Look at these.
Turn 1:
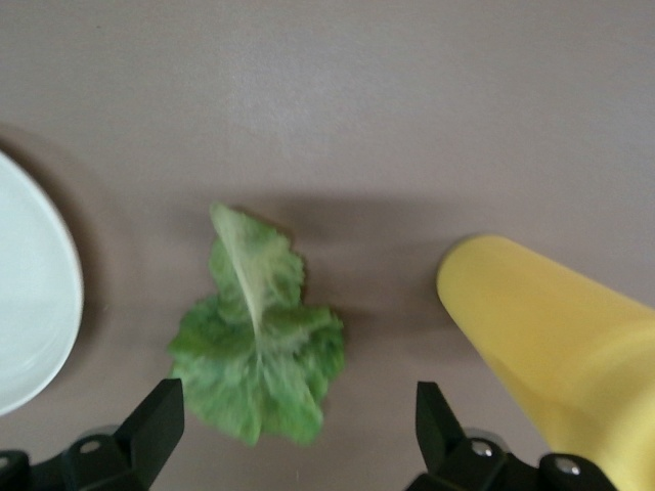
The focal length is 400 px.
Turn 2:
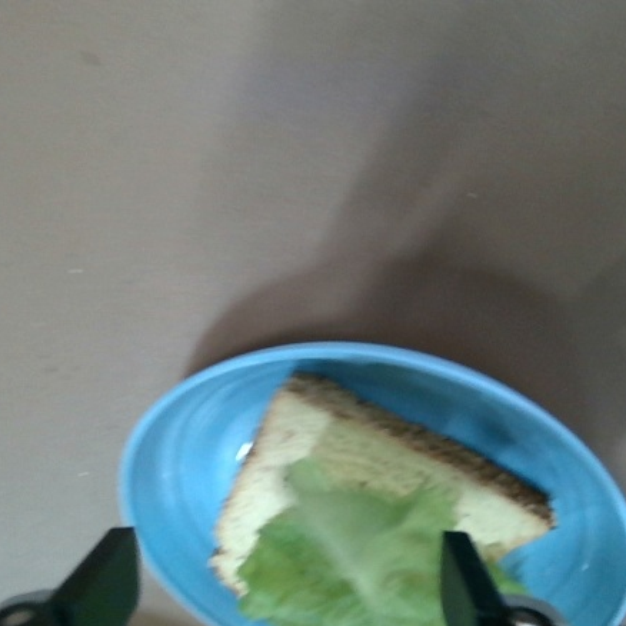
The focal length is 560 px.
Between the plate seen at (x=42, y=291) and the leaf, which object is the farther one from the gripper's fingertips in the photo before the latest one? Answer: plate
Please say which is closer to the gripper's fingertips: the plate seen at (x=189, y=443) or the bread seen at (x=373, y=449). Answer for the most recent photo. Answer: bread
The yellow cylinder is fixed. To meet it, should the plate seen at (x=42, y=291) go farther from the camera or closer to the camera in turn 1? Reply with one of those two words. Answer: closer
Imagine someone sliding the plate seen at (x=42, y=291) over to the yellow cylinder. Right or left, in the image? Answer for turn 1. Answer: right
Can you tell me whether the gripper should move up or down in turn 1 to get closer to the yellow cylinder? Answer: up
